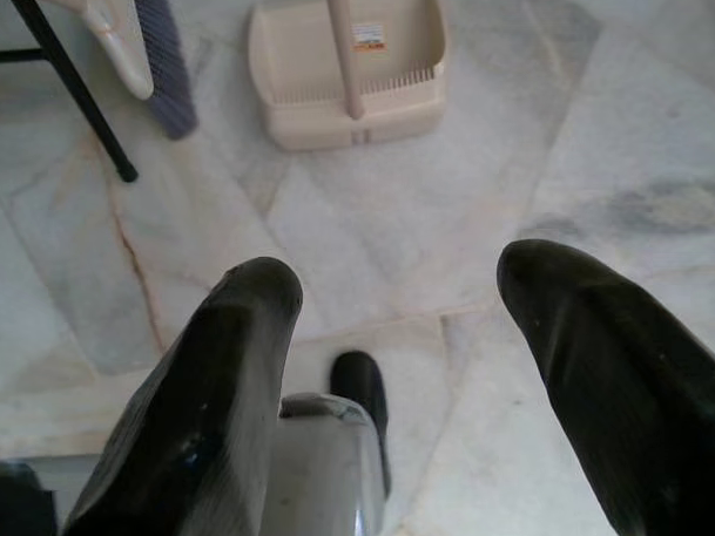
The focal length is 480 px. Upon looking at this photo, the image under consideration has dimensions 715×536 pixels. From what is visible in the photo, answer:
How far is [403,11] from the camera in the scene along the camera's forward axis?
0.69 m

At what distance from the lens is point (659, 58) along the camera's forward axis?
2.201 ft

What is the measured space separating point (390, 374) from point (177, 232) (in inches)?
14.33

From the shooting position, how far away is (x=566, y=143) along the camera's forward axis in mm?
665

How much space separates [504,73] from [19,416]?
85.2 centimetres

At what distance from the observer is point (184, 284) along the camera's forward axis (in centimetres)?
67.8

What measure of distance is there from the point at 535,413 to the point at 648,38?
55.2 cm

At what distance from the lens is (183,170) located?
2.280 ft

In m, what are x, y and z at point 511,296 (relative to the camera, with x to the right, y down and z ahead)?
(0.032, 0.006, 0.098)

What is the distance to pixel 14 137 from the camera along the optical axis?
0.74 m

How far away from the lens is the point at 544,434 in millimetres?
621

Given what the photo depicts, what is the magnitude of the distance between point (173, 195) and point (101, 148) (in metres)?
0.14

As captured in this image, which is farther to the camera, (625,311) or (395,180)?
(395,180)

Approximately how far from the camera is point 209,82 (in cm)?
70.4

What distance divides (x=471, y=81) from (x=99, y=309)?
0.63 metres

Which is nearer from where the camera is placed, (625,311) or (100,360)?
(625,311)

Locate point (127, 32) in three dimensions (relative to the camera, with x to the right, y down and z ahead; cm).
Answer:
(-29.2, -29.9, 59.1)

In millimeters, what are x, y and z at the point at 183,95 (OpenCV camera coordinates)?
(-254, -252, 685)

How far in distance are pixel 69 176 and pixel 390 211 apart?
0.49 metres

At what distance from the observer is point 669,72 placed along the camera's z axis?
66.8 centimetres

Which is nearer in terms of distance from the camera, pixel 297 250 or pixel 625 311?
pixel 625 311
